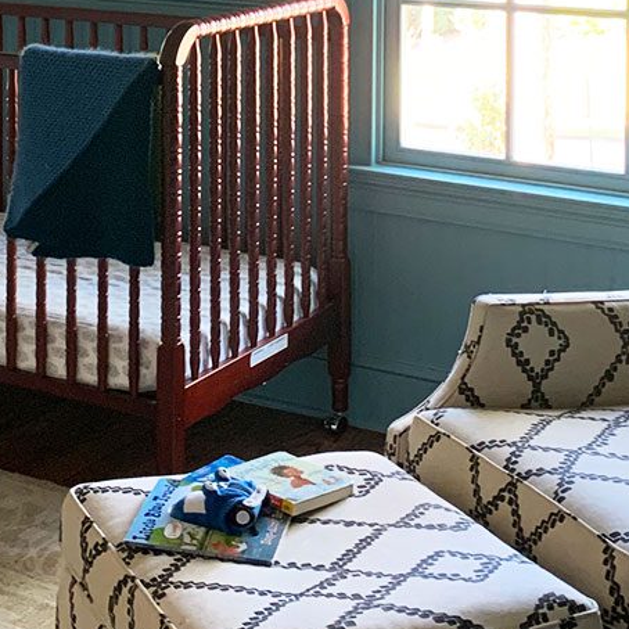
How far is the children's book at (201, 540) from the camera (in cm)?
212.3
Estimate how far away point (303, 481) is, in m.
2.271
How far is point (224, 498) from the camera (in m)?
2.158
